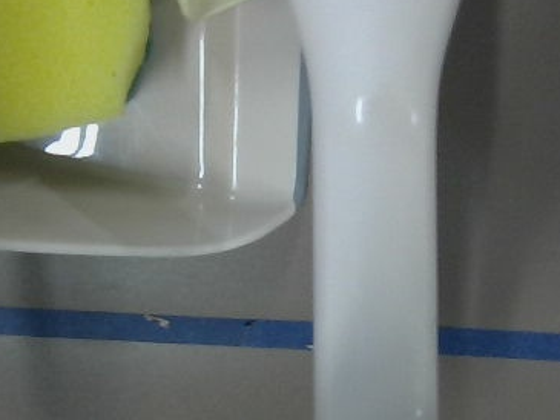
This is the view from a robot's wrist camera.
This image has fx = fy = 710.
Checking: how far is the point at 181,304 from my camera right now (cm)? I'd say 22.2 cm.
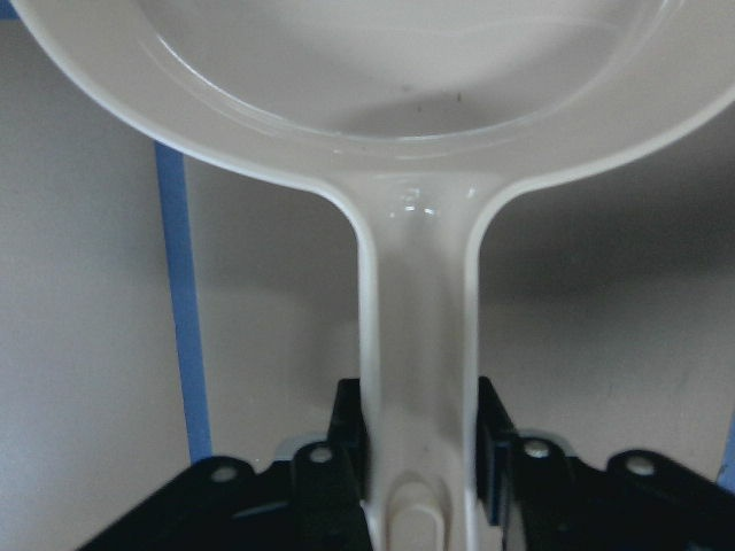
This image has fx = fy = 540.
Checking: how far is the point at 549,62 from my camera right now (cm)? I'd say 18.7 cm.
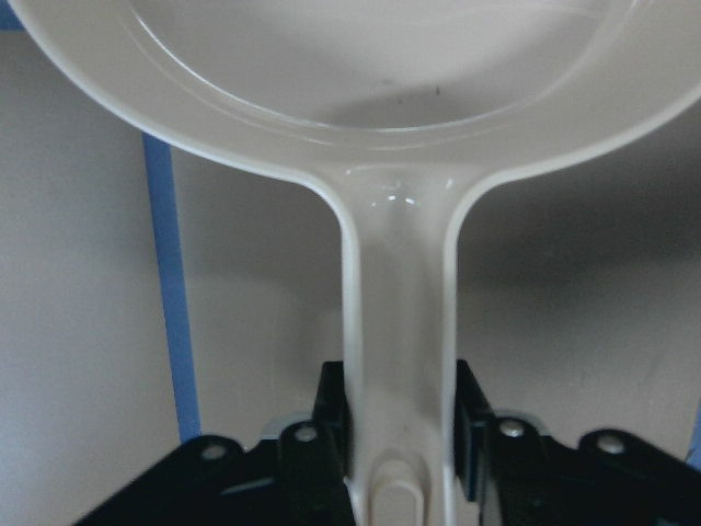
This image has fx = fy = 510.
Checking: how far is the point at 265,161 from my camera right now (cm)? I'd say 14.0 cm.
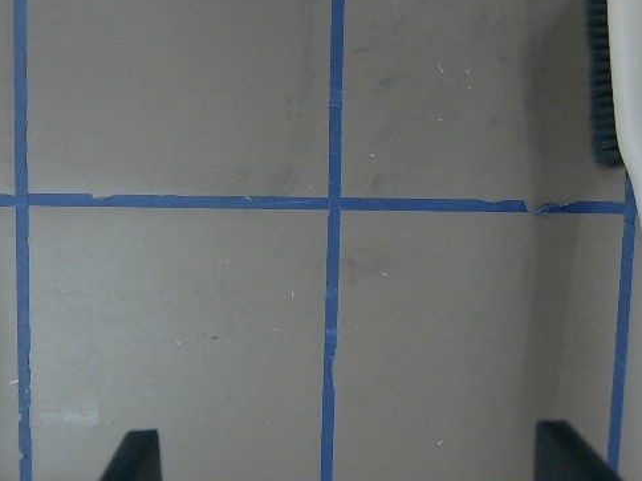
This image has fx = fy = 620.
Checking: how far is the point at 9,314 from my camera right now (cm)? I'd say 47.7 cm.
